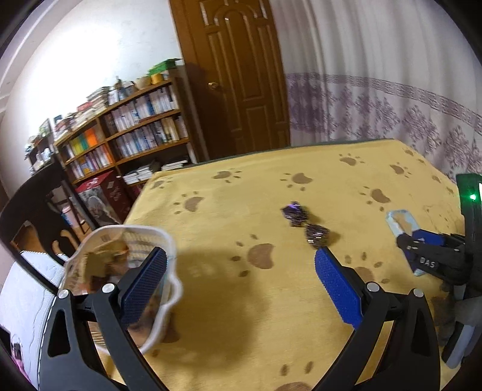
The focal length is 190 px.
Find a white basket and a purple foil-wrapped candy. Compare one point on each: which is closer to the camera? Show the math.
White basket: pixel (141, 239), depth ≈ 22.0 cm
Purple foil-wrapped candy: pixel (293, 212), depth ≈ 27.0 cm
Comparison: 22.0 < 27.0
Closer to the camera: white basket
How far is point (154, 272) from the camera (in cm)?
8.9
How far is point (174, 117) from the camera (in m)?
1.333
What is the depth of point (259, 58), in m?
1.231
